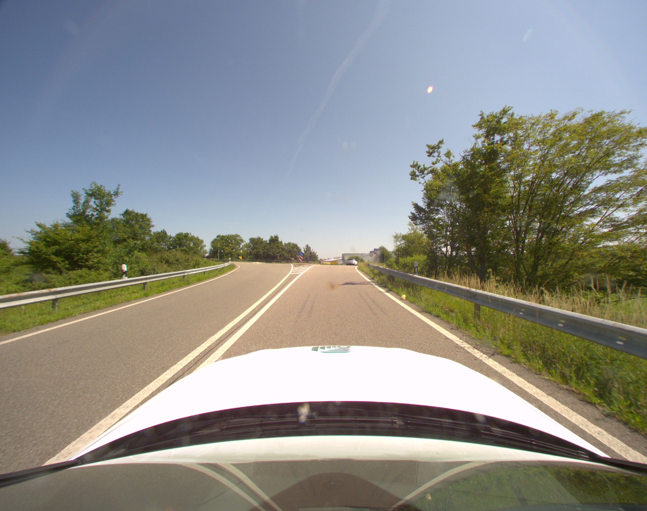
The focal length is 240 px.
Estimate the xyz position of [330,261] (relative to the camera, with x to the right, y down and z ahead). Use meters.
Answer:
(0.89, 2.34, 74.01)

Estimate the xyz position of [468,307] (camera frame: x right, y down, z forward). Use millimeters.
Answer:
(3365, 1260, 5792)

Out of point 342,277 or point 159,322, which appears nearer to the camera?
point 159,322

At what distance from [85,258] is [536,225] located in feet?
68.5

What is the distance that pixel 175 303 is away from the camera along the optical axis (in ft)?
26.5

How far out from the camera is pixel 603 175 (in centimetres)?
934

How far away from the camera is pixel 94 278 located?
430 inches

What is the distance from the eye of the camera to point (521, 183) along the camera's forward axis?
11087mm

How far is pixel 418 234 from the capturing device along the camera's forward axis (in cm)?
2741

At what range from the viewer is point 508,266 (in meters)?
11.7

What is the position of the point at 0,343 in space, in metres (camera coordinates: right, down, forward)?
(-6.08, 1.64, 4.50)

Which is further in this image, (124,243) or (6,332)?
(124,243)

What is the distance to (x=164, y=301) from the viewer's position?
859 cm

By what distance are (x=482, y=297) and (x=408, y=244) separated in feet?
83.2

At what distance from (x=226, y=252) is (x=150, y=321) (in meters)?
70.4

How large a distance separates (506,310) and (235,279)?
1548 cm

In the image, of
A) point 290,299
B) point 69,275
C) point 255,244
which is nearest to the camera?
point 290,299

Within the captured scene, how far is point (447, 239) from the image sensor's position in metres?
19.1

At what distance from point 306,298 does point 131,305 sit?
18.6 feet

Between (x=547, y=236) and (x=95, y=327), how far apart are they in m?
15.0

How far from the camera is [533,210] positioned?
1055 centimetres

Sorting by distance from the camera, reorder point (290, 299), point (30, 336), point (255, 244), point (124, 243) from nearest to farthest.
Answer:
1. point (30, 336)
2. point (290, 299)
3. point (124, 243)
4. point (255, 244)
